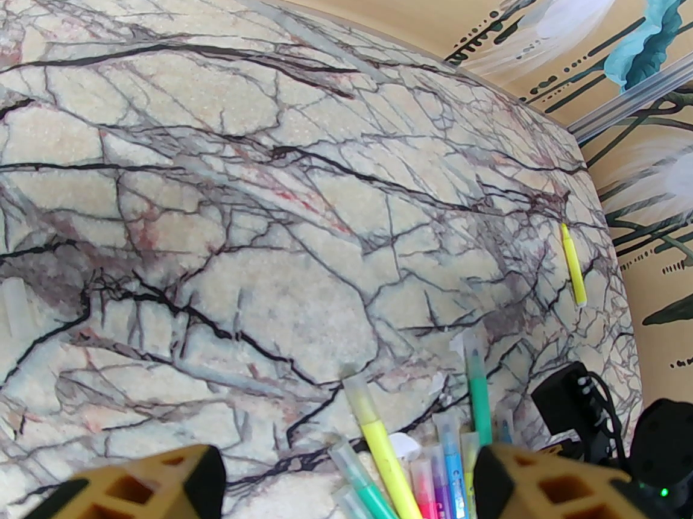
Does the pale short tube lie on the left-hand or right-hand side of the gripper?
Left.
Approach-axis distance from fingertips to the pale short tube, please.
8.7 centimeters.
